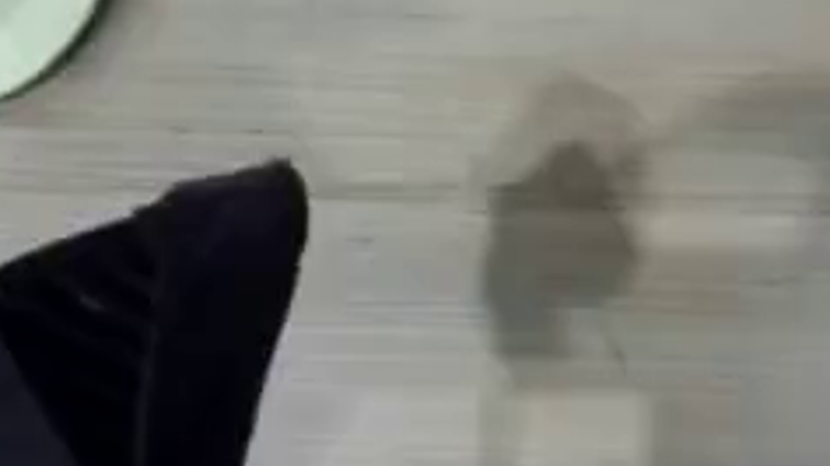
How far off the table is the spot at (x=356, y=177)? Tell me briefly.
The spot at (x=356, y=177) is 0.0 cm above the table.
